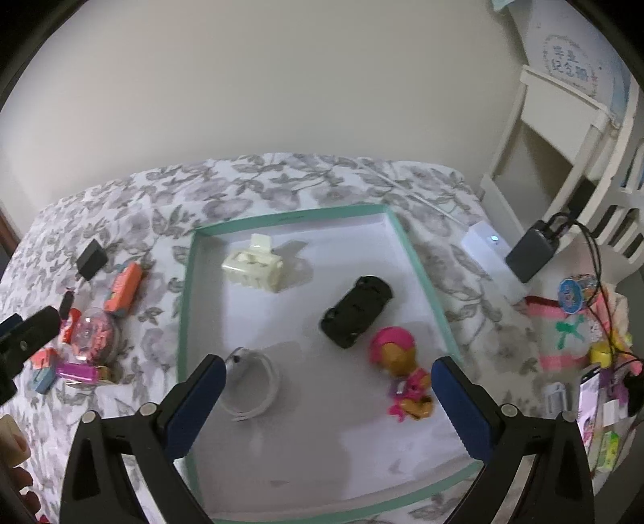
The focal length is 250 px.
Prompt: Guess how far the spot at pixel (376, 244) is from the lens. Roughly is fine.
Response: 29 centimeters

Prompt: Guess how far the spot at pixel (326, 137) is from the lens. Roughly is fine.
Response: 40 centimeters

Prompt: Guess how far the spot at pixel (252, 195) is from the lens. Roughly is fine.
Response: 34 centimeters

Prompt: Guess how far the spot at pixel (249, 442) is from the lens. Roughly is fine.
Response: 17 centimeters

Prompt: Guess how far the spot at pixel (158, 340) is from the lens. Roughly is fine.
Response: 21 centimeters

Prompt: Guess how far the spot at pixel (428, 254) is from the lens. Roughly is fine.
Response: 29 centimeters

